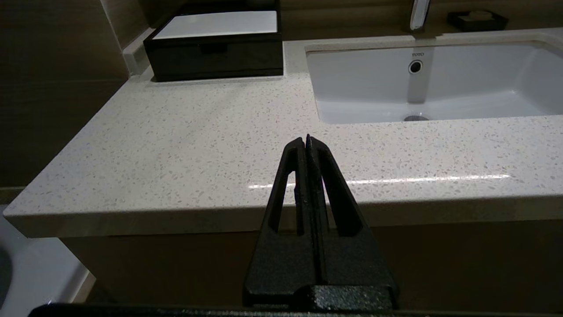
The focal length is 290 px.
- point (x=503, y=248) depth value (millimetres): 316
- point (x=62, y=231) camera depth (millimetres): 287
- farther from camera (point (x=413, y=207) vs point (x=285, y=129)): point (x=285, y=129)
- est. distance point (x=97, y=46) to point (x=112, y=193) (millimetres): 316
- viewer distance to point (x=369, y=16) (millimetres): 664
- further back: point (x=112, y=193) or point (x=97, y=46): point (x=97, y=46)
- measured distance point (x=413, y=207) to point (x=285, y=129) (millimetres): 169
